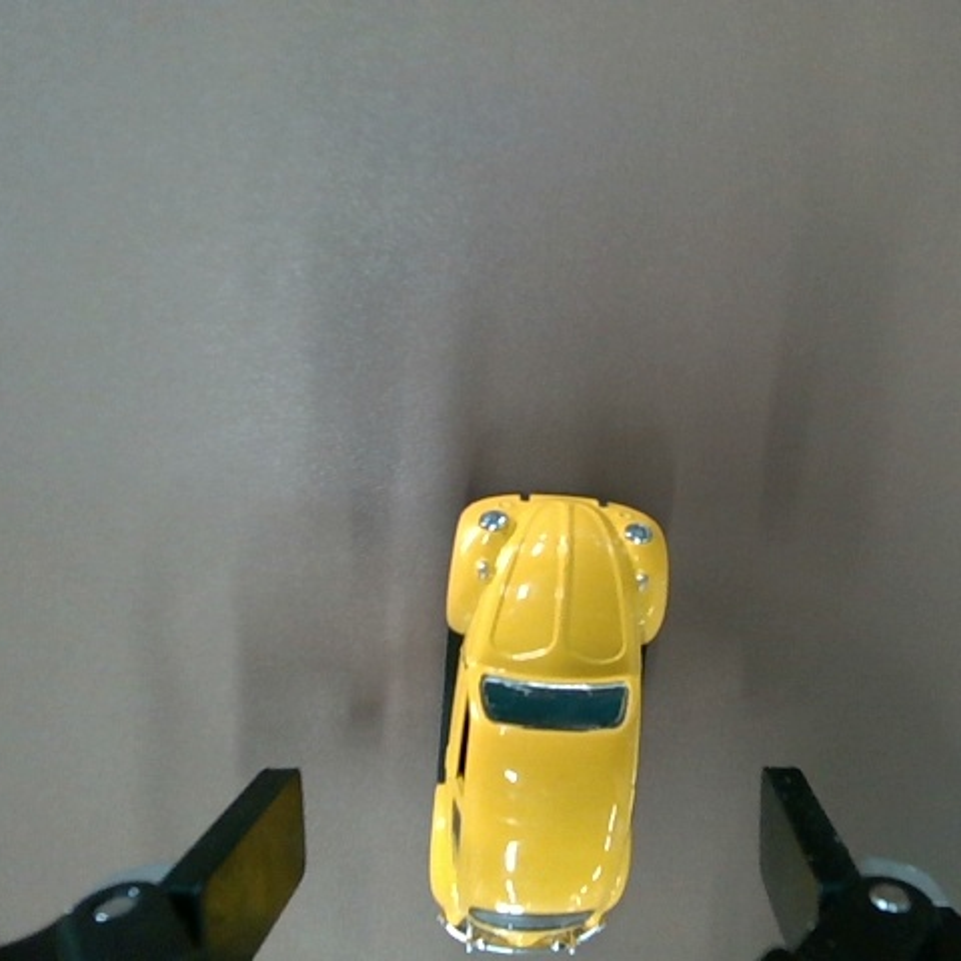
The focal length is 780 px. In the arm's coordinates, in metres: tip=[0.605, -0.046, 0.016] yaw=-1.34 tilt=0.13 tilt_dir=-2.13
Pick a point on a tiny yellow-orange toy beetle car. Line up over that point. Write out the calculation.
Tiny yellow-orange toy beetle car: at (545, 729)
Going straight down, the gripper lands at: (534, 782)
Offset right in the image ≈ 0.002 m
Offset up in the image ≈ 0.018 m
Image right, in the arm's axes = (cos(yaw), sin(yaw)) = (cos(-1.34), sin(-1.34)) = (0.229, -0.973)
Image up, in the arm's axes = (-sin(yaw), cos(yaw)) = (0.973, 0.229)
Move = offset right · image right + offset up · image up = 0.002 · (0.229, -0.973) + 0.018 · (0.973, 0.229) = (0.018, 0.002) m
New position = tip + move = (0.605, -0.046) + (0.018, 0.002) = (0.623, -0.044) m
Distance to move = √(0.018² + 0.002²) = 0.018 m
Lined up to begin with (within 0.02 m)? 0.018 < 0.02, so yes
